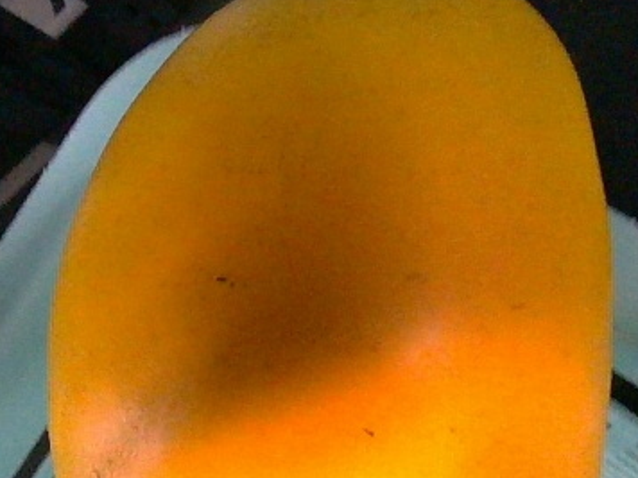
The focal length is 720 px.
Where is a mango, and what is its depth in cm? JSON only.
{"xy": [328, 380], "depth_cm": 6.3}
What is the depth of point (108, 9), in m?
0.592
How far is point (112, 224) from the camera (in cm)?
7.3
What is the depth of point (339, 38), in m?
0.069
